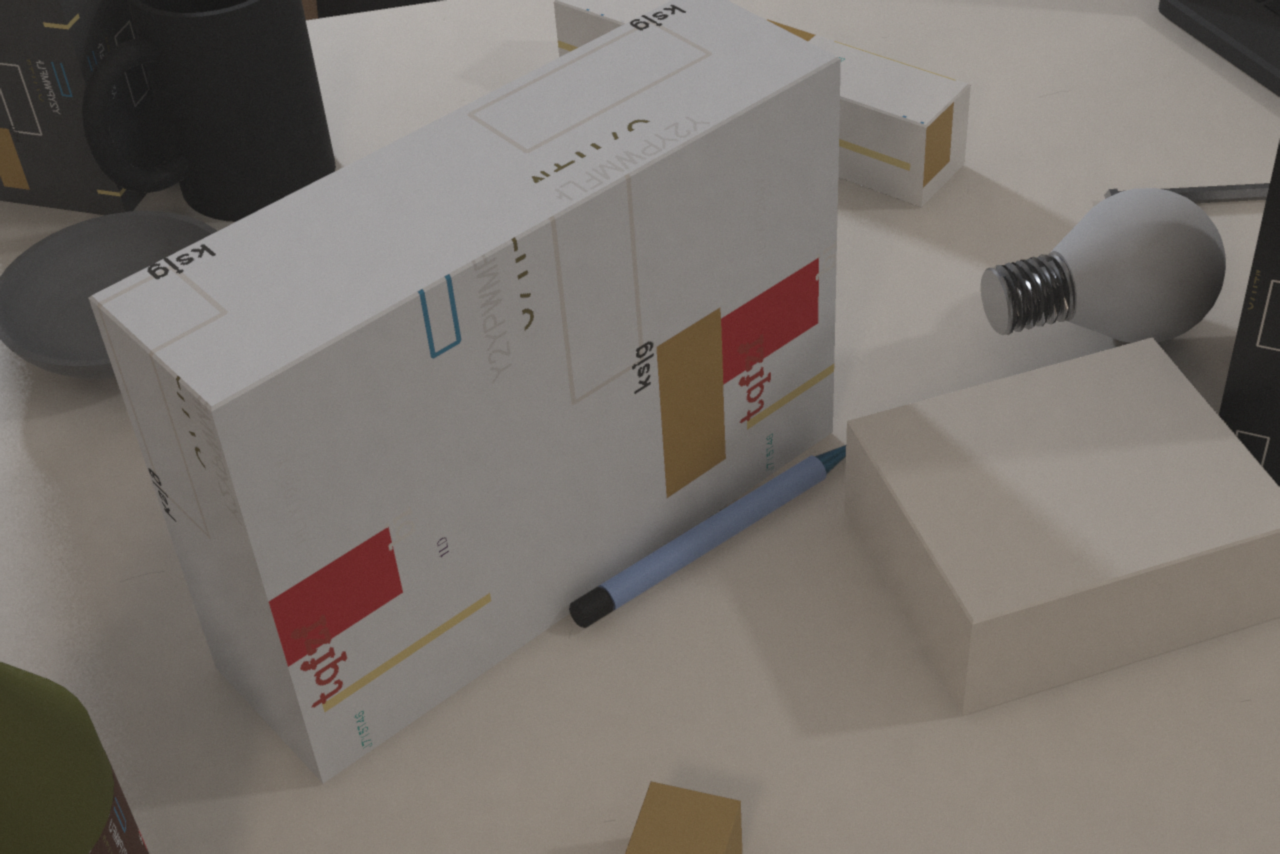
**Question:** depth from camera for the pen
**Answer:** 60.5 cm.

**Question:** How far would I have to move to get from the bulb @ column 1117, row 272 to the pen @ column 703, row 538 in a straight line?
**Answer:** 17.7 cm.

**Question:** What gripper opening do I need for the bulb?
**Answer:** 4.8 cm.

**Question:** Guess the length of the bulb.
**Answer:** 8.0 cm.

